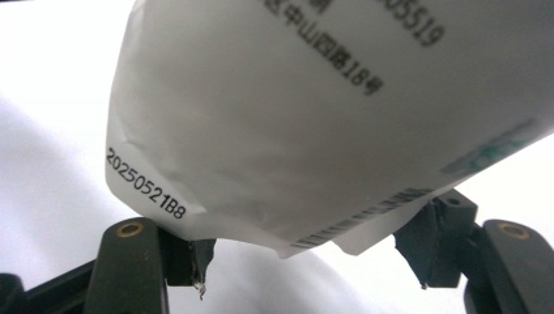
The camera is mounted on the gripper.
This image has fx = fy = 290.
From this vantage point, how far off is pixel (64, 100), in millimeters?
About 179 millimeters from the camera.
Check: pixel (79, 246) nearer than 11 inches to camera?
Yes
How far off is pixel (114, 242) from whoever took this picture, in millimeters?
61 millimeters or so.
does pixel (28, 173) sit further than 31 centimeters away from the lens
No
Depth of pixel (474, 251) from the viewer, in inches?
It's roughly 2.5 inches from the lens.
